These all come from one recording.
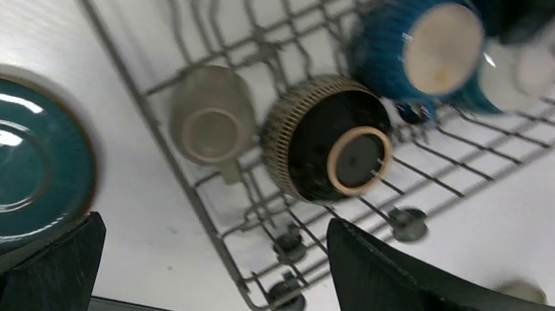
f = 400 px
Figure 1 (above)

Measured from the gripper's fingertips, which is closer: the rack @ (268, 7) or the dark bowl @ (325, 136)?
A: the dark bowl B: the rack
A
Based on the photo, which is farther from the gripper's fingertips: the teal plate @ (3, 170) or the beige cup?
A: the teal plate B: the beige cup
A
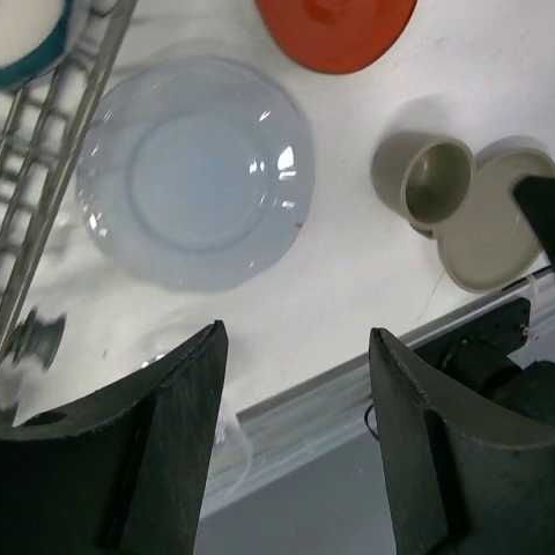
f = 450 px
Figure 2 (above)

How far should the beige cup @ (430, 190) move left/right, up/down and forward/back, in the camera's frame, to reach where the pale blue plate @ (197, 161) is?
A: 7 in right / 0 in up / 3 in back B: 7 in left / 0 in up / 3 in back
B
